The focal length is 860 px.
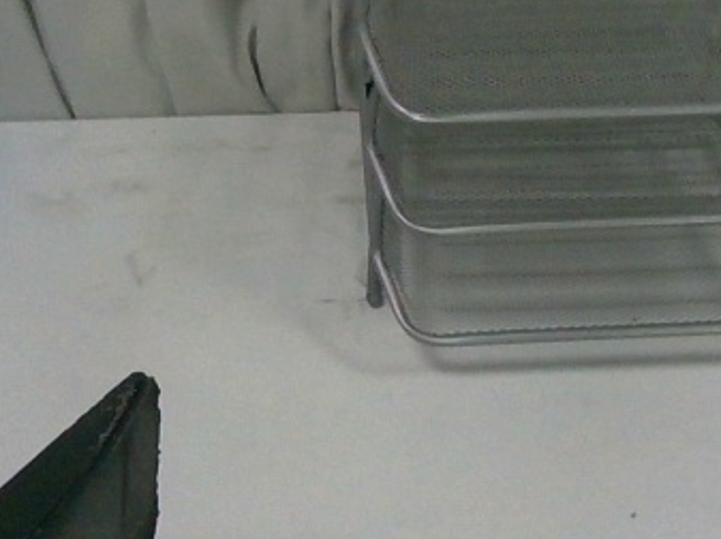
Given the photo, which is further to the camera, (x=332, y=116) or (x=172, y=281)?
(x=332, y=116)

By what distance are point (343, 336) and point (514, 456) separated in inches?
5.17

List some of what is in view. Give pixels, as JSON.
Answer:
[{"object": "rack", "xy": [617, 103]}]

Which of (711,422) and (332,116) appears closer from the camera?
(711,422)

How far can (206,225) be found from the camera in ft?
2.051

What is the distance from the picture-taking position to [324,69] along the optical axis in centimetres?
72.4

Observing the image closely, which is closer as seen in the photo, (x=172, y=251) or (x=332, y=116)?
(x=172, y=251)

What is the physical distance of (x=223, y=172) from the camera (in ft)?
2.246

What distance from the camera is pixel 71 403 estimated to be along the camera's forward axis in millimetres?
495

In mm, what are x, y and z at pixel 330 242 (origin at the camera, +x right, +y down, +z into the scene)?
(-20, -20, 598)

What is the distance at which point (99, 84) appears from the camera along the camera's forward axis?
2.462 feet

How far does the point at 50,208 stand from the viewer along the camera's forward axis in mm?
656

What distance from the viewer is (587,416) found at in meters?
0.457

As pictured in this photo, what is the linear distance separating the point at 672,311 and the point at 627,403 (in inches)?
3.46

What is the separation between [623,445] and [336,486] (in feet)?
0.483

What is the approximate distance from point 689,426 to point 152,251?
0.368 meters

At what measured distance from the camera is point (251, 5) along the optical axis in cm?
69.5

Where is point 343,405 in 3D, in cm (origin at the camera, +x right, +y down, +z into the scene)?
(-0.9, 7.3, 47.7)
